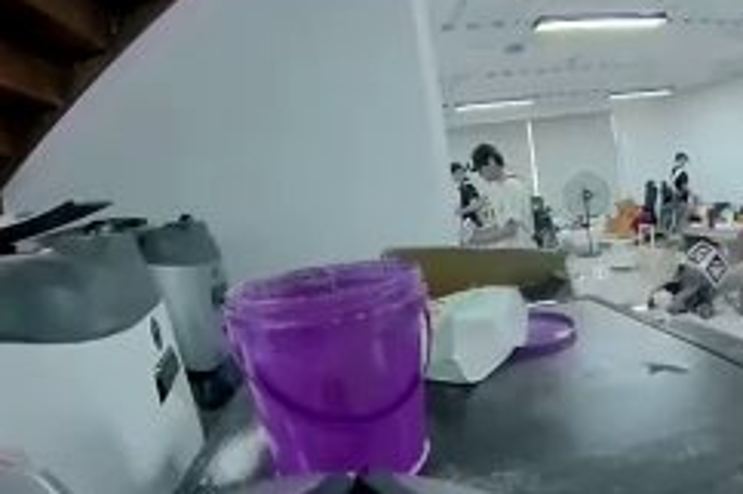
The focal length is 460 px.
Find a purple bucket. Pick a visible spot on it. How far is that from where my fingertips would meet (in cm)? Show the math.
Where the fingertips would meet: at (342, 463), depth ~ 10.7 cm
Purple bucket: at (330, 345), depth ~ 31.3 cm
Forward = object depth - fingertip depth = 31.3 - 10.7 = 20.6 cm
Right of the fingertips ~ -2.1 cm
Down from the fingertips ~ 1.6 cm
Straight-line distance = sqrt(forward**2 + right**2 + down**2) = sqrt(20.6**2 + (-2.1)**2 + 1.6**2) = 20.8 cm
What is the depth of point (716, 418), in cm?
33.6
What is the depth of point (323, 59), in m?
1.625
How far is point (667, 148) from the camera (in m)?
4.110
